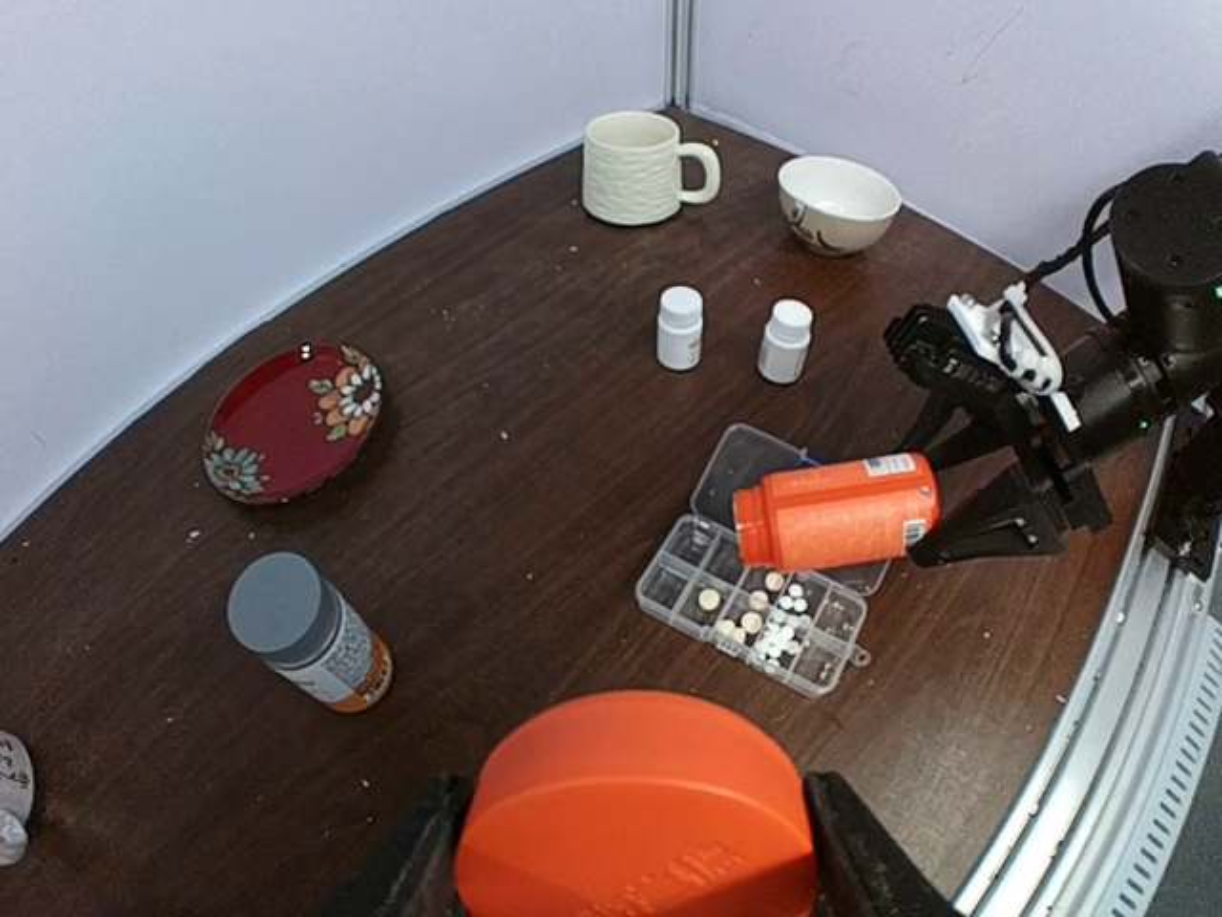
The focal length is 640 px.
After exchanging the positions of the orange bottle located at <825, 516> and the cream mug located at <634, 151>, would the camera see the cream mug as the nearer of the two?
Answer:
yes
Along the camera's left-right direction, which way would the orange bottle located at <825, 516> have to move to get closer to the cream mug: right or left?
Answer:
left
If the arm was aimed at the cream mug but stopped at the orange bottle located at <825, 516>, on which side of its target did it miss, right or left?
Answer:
right
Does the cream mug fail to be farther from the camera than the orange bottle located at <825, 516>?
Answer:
no
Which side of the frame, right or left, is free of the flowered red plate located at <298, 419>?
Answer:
right
